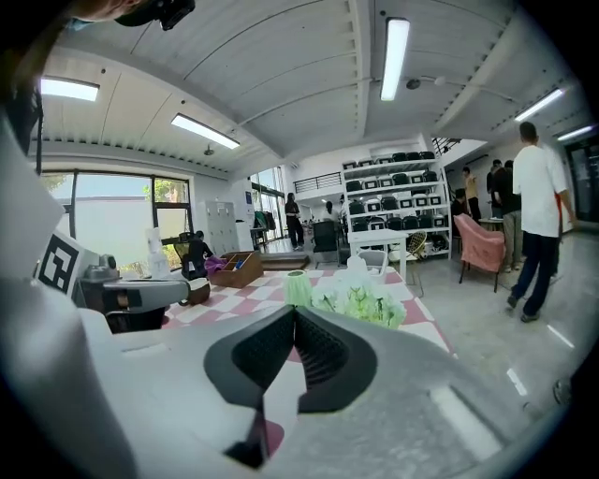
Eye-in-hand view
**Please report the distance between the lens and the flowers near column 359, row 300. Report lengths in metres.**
0.181 m

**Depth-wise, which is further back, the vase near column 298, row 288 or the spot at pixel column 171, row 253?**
the spot at pixel column 171, row 253

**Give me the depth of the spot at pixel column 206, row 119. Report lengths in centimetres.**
163.9 cm

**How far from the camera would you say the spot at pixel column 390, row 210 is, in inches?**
88.2 in

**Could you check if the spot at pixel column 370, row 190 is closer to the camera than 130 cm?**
no

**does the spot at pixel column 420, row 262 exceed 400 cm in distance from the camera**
no

